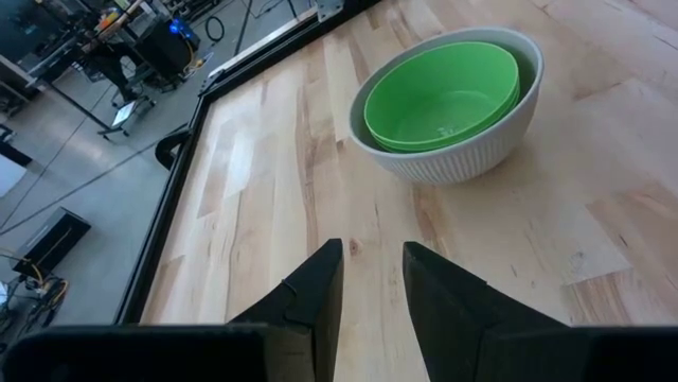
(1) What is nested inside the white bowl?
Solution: A green bowl
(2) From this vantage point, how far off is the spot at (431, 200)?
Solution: 30.3 centimetres
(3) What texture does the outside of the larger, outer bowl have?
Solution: Vertical ribs
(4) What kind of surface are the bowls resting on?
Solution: A light wooden tabletop
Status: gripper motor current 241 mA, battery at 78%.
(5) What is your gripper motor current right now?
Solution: 241 mA
